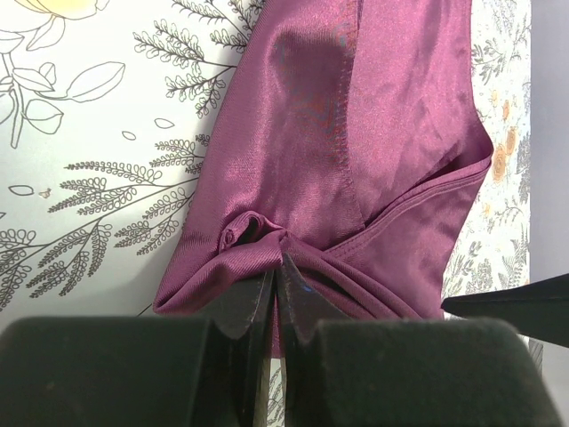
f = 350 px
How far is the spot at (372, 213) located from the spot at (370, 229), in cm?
1.1 centimeters
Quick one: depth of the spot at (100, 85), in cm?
10.7 centimeters
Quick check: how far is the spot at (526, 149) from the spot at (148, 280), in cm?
46.4 centimeters
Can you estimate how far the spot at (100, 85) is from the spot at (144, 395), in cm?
10.5 centimeters
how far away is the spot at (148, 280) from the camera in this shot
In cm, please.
12.4 centimeters
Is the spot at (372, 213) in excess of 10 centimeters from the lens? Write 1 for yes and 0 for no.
1
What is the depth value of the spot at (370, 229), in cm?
20.4 centimeters
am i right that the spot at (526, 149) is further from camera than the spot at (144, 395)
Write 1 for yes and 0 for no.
1
